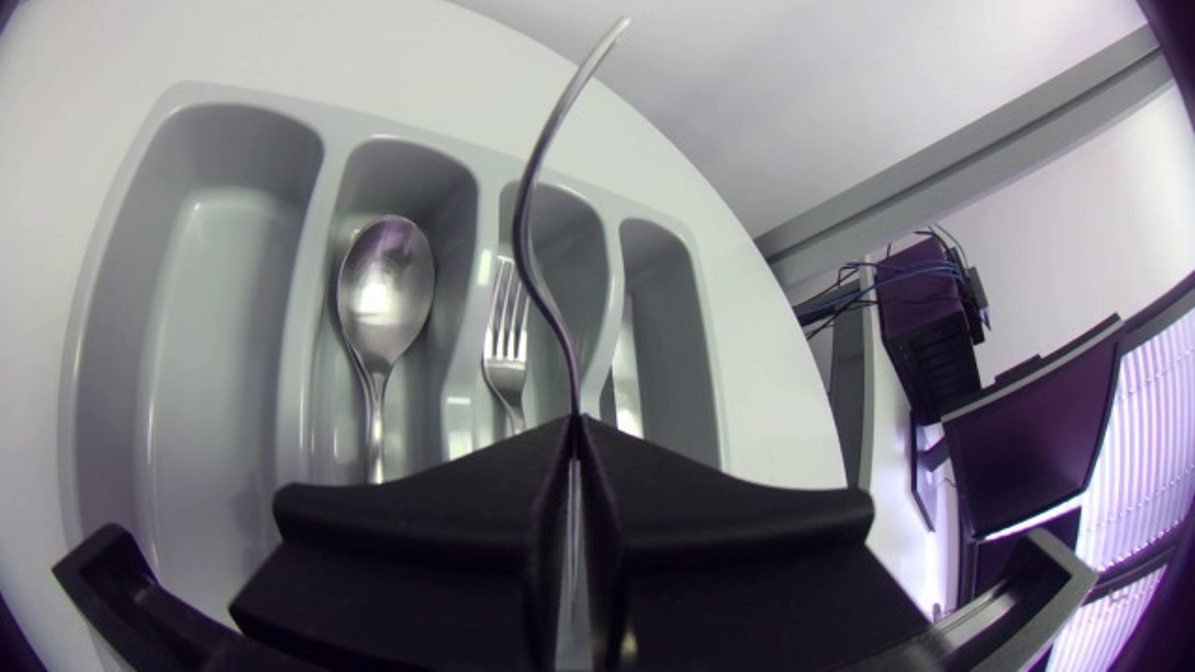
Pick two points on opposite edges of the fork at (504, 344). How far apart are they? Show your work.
Actual size ~ 7.1 cm
Edges: (502, 405), (509, 258)
Apparent size = sqrt((509 - 502)**2 + (405 - 258)**2) = 147 px
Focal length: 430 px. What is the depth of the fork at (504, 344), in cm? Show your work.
Depth = focal length * actual size / apparent size = 430 * 7.1 / 147 = 20.8 cm
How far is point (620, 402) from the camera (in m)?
0.235
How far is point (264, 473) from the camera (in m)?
0.122
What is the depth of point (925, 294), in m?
0.652
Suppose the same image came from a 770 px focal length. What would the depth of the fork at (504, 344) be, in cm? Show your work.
Depth = focal length * actual size / apparent size = 770 * 7.1 / 147 = 37.2 cm
